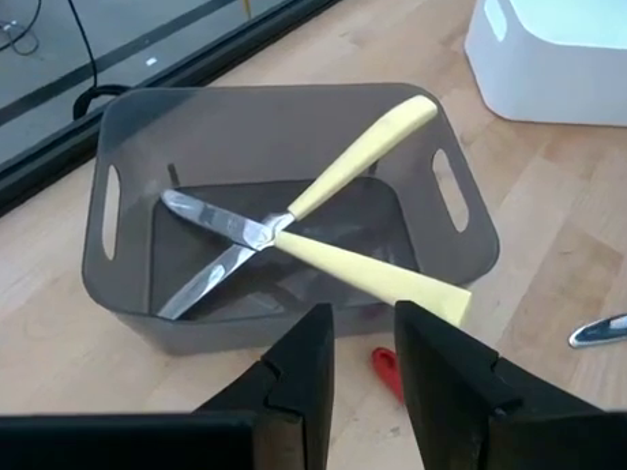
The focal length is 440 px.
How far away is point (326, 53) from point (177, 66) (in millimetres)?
140

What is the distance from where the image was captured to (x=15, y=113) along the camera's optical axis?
1.473 m

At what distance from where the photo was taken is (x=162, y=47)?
1742mm

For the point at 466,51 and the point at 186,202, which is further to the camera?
the point at 466,51

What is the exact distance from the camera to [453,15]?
47.2 centimetres

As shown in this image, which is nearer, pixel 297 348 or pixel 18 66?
pixel 297 348

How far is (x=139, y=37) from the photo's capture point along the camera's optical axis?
1.761 m

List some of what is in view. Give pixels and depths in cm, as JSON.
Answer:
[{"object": "grey bin", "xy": [132, 285], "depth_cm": 25.1}]

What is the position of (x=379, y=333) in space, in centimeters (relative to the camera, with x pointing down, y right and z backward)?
(6.0, 4.1, -27.0)

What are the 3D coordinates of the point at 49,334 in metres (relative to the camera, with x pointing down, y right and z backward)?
(0.057, -0.151, -0.253)

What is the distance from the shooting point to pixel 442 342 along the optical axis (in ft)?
0.262

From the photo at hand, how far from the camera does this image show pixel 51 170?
30.6 centimetres

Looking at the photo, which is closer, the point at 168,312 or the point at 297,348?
the point at 297,348

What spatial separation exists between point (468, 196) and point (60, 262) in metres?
0.249

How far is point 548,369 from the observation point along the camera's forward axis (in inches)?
10.54

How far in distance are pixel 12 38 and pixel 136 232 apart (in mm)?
1887

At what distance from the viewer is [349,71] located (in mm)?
406

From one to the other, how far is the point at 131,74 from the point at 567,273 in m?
1.699
